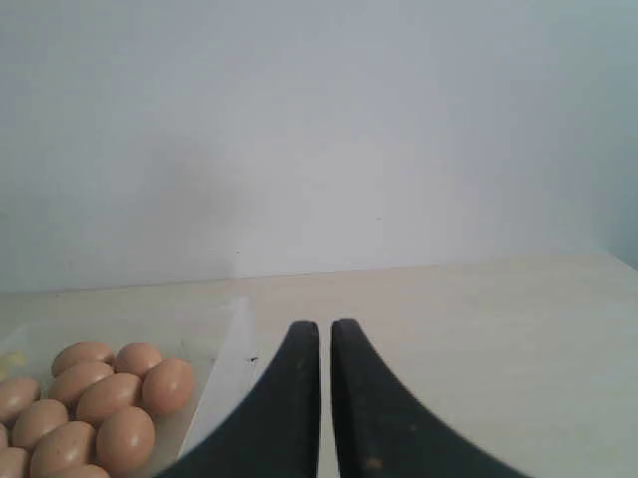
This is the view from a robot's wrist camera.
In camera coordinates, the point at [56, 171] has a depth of 67.3cm.
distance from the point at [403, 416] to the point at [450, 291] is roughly 58.7cm
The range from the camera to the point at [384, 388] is 8.4cm.
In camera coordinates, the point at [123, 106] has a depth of 63.8cm.
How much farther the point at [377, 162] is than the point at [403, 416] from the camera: 58.1cm.
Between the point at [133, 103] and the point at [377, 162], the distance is 32.7cm.
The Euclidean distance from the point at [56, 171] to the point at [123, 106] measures 13.7cm.
